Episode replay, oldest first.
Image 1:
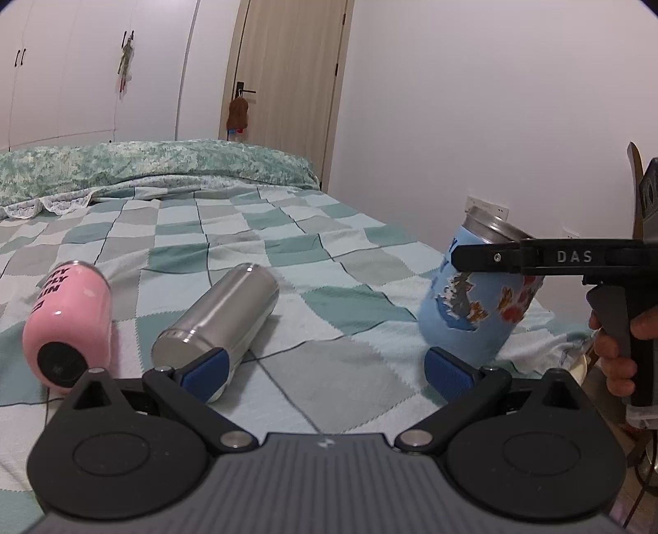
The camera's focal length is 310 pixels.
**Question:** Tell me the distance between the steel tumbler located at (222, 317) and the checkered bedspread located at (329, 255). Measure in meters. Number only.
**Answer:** 0.30

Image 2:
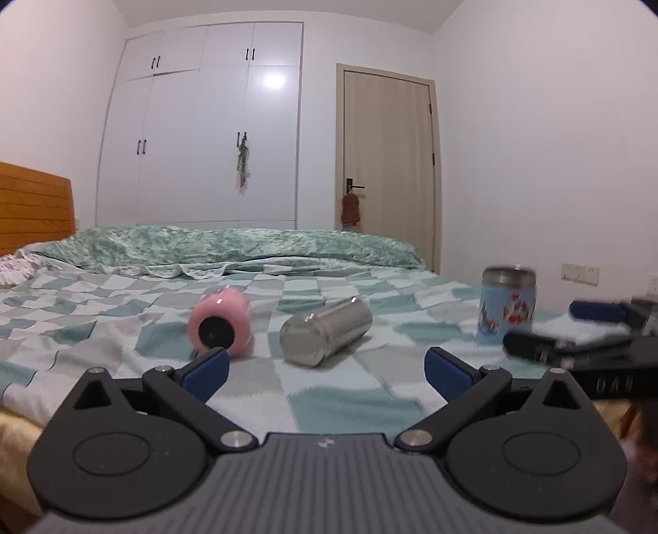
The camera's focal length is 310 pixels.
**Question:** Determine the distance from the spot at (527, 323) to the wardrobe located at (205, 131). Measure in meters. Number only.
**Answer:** 2.45

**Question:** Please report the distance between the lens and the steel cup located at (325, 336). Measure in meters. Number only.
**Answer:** 0.34

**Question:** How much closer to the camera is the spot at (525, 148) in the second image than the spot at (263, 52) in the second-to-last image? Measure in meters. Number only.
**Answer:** 0.25

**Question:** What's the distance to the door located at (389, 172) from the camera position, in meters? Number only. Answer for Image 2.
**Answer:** 2.38

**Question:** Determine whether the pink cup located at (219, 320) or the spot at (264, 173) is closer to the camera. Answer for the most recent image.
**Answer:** pink cup located at (219, 320)

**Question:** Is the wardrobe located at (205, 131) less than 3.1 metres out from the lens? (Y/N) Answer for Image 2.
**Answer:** Y

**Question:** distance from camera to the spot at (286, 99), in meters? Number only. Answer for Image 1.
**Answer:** 1.98

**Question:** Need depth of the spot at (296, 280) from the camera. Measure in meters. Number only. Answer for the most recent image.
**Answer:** 0.97

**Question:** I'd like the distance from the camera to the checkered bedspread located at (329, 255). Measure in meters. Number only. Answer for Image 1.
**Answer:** 0.51

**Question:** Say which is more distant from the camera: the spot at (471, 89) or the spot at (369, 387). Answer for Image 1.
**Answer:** spot at (471, 89)

